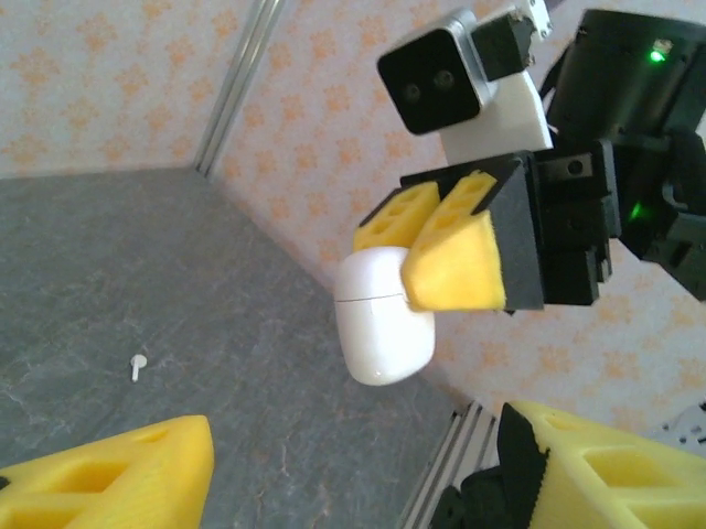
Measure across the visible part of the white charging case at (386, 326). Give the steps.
Physical span ≈ 4.3 cm
Opposite edges: (367, 250), (400, 380)
Apparent span = √((400 − 367)² + (380 − 250)²) = 134 px
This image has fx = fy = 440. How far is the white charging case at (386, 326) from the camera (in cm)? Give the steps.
Distance from the camera = focal length × physical span / apparent span = 440 × 4.3 / 134 = 14.1 cm
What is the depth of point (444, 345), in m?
0.794
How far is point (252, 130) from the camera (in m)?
0.874
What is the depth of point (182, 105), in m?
0.798
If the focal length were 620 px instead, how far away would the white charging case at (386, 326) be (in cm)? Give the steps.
Distance from the camera = focal length × physical span / apparent span = 620 × 4.3 / 134 = 19.9 cm
